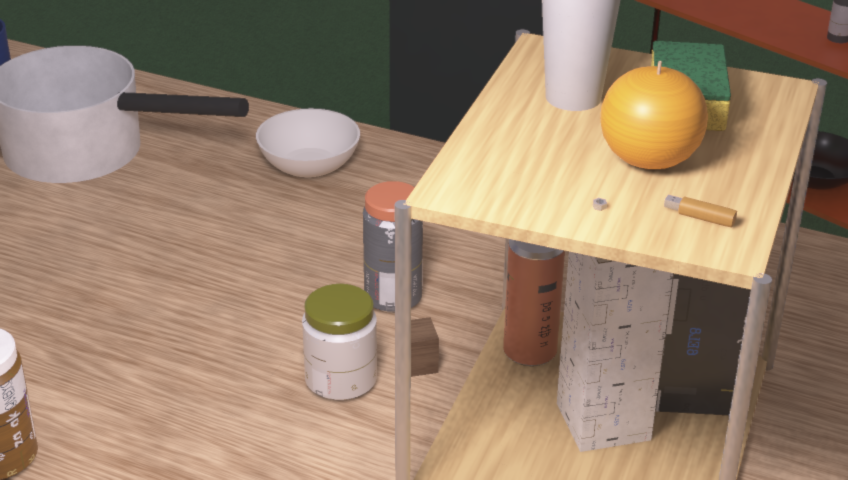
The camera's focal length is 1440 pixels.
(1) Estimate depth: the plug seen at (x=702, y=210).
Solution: 1.05m.
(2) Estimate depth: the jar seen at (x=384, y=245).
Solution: 1.43m.
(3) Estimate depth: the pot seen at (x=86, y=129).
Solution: 1.66m.
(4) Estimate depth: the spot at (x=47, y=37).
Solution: 3.99m.
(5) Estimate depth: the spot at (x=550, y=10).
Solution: 1.15m.
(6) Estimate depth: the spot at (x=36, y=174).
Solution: 1.68m.
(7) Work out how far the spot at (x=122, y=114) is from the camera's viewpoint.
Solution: 1.69m.
